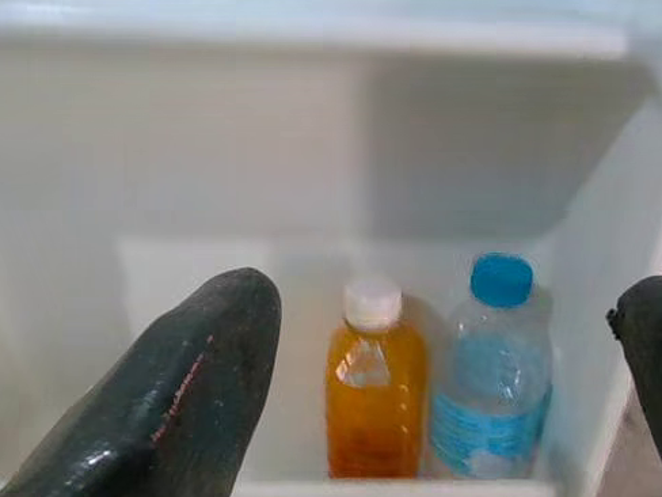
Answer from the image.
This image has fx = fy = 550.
Is the x-value of the white cap near (372, 296) larger than that of the blue cap near (501, 281) in the image? Answer: No.
To pass between the blue cap near (501, 281) and the orange juice bottle near (377, 363) without going around either, which side of the blue cap near (501, 281) should the fingers skim past, left or right? Answer: Left.
